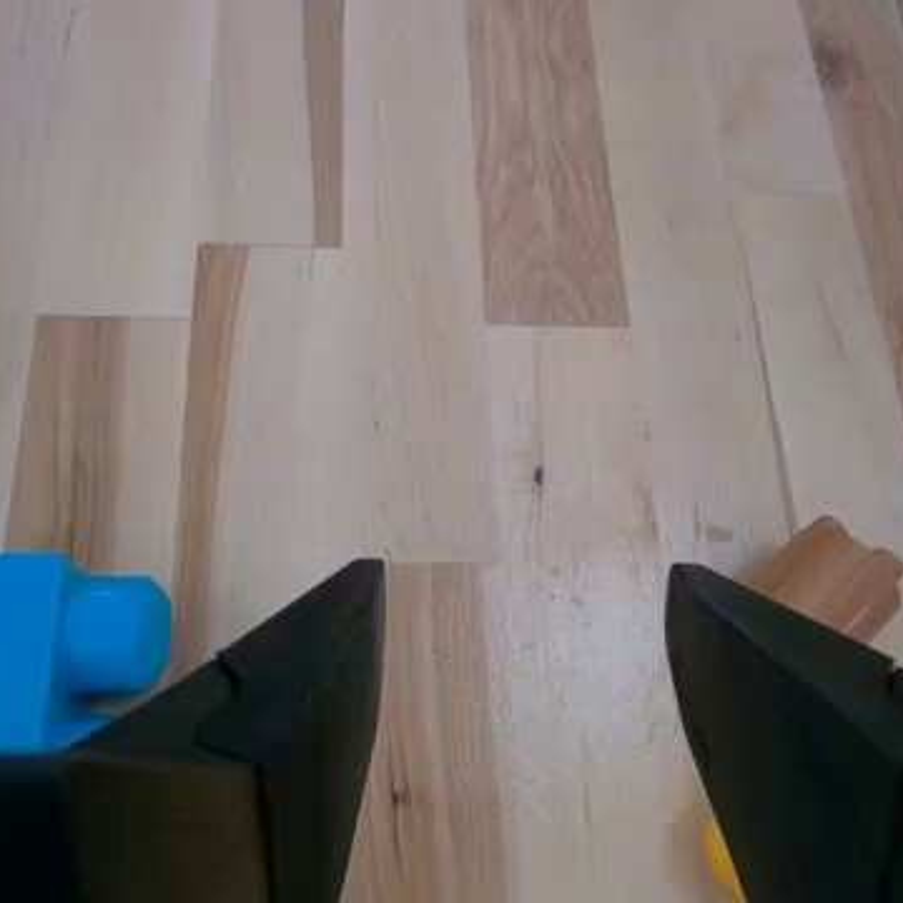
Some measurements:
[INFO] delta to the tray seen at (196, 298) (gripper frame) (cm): Not found
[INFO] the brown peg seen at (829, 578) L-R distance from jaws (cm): right 8.4
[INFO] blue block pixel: (8, 655)
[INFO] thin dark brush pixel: Thin dark brush not visible
